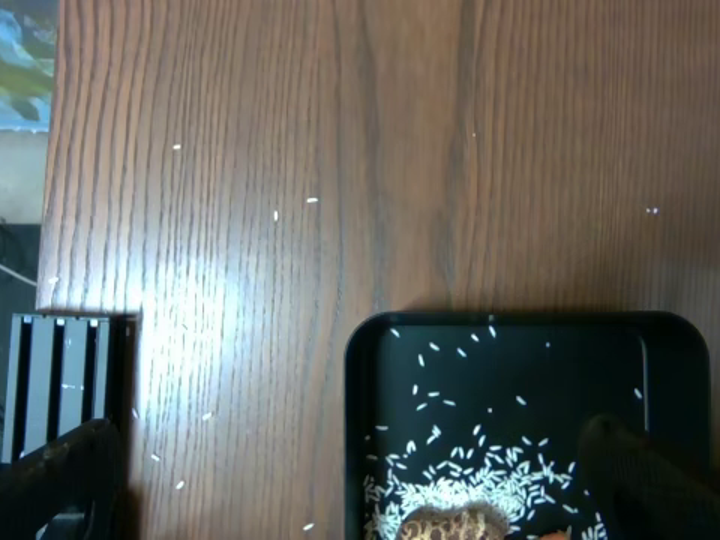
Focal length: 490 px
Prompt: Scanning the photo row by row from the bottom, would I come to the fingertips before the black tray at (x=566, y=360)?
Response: Yes.

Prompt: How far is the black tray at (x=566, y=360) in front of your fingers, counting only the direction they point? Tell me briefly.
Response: 16.4cm from the fingertips.

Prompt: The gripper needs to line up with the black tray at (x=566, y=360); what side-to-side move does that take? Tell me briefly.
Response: About 12.7cm to the right.

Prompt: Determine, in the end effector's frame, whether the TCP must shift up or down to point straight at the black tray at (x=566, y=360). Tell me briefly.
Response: The gripper should go down.

